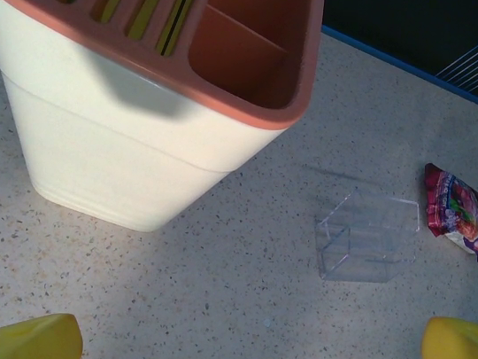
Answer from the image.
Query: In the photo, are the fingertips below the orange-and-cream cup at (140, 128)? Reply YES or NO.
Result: YES
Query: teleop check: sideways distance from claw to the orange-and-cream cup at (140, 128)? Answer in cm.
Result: 4.9 cm to the left
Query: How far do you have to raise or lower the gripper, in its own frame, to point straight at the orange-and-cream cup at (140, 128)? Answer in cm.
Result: 3.5 cm up
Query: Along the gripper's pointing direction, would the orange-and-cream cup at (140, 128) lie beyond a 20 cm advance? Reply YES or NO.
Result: NO
